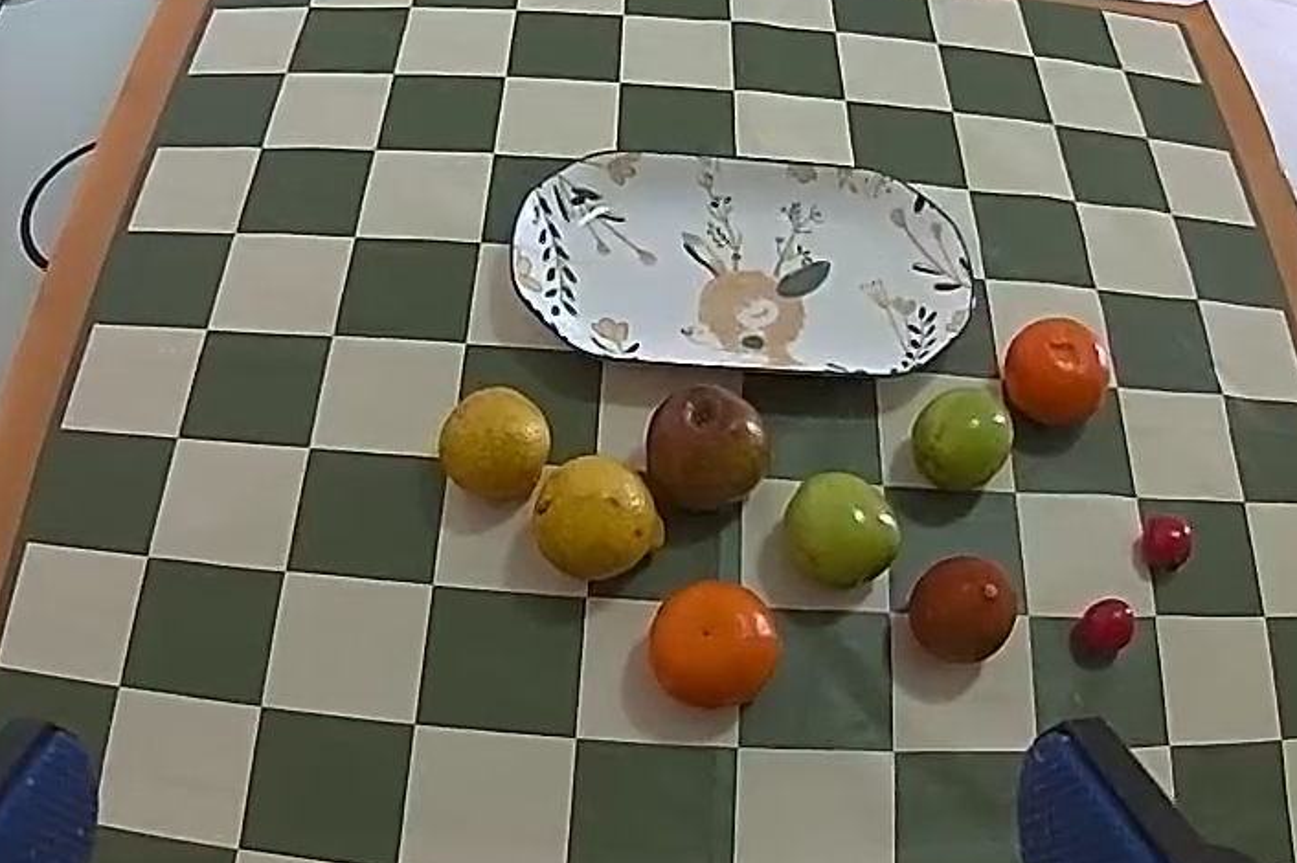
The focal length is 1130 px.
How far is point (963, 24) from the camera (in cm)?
78.9
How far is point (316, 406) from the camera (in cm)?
62.4
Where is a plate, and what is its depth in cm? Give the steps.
Pixel: (928, 327)
Opposite edges: (509, 249), (977, 277)
Span in pixels = sqrt((977 - 509)^2 + (277 - 249)^2) = 469 px
Real span: about 27.8 cm
Distance from the camera = focal length * real span / span in pixels = 1130 * 27.8 / 469 = 67.0 cm
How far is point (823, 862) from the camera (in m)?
0.49
